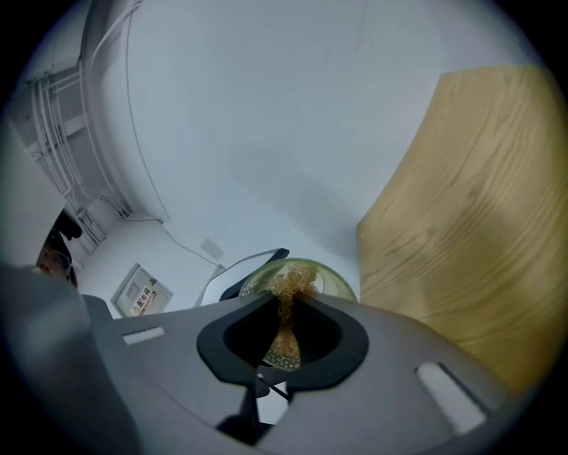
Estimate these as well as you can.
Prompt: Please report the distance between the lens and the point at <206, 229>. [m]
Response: 0.932 meters

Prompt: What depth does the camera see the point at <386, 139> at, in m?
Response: 0.290 meters

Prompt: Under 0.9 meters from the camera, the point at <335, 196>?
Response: Yes

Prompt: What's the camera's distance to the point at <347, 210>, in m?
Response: 0.480 meters

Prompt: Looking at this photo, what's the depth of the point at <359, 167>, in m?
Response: 0.369 meters

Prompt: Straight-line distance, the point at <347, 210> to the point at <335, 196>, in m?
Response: 0.073 meters

